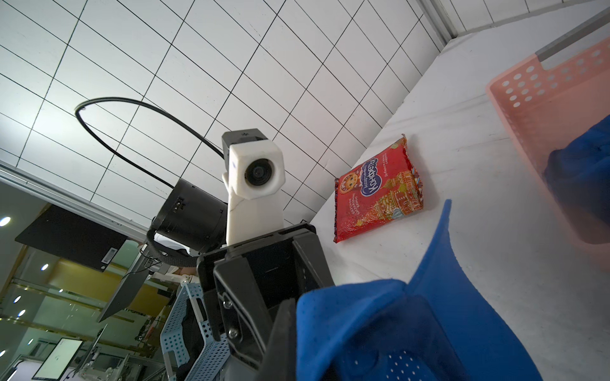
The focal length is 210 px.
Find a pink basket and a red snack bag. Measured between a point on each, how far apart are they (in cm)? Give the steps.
Pink basket: at (549, 105), depth ≈ 34.5 cm
Red snack bag: at (378, 191), depth ≈ 51.2 cm
Difference in the image plane ≈ 25.1 cm
Depth difference = 51.2 - 34.5 = 16.7 cm
Straight-line distance = √(difference in the image plane² + depth difference²) = √(25.1² + 16.7²) = 30.1 cm
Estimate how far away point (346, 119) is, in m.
0.696
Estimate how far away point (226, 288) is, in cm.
13.6
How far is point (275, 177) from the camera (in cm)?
14.9
